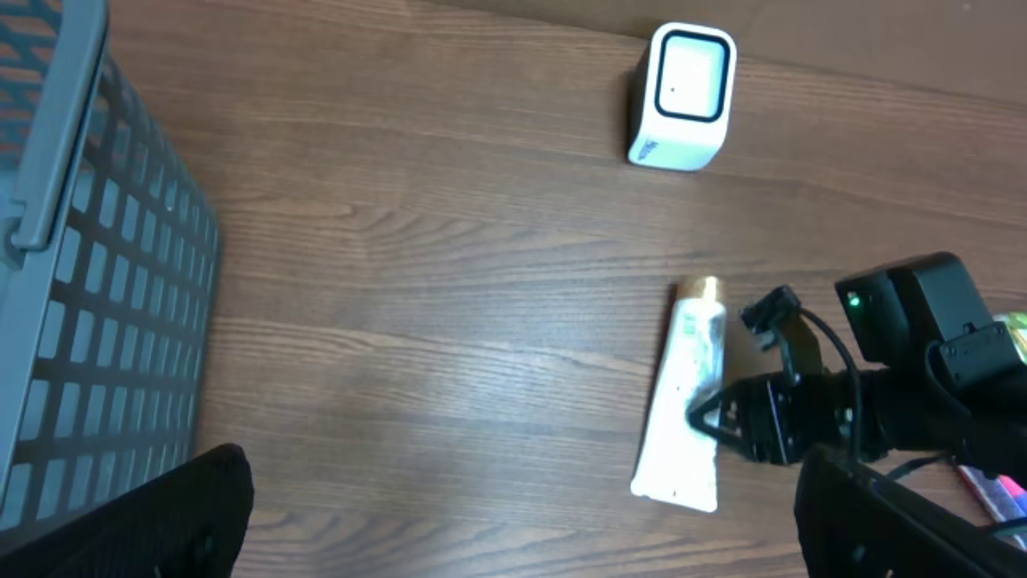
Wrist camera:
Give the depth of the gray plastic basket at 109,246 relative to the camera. 28.5 cm
